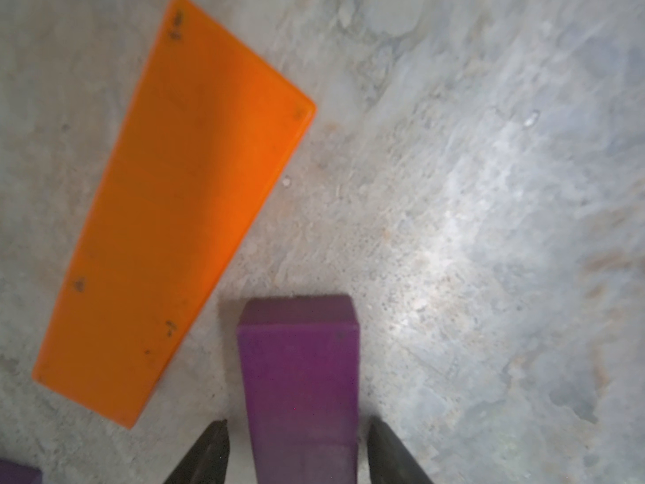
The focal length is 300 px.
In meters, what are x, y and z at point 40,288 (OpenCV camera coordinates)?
(-0.075, 0.011, 0.072)

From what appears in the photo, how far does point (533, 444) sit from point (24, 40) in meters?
0.163

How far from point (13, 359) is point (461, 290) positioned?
12.7cm

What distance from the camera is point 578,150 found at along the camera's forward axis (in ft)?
0.232

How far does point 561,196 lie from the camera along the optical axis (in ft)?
0.241

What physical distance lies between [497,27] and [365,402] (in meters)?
0.089

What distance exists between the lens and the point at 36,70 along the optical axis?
6.0cm

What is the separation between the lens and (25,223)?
68 millimetres

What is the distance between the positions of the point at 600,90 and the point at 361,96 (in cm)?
4.9

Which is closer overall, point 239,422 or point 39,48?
point 39,48

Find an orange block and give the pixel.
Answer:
(181, 214)

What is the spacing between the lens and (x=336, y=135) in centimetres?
6.7

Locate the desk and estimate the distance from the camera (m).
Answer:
(531, 214), 0.074 m

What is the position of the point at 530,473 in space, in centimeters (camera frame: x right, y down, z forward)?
(6.8, 7.1, 9.8)

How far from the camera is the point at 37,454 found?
0.088m

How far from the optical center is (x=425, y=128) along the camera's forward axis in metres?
0.068

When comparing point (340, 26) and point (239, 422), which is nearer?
point (340, 26)

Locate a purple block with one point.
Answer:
[299, 375]

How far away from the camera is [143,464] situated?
9.0cm

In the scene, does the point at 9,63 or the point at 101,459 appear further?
the point at 101,459
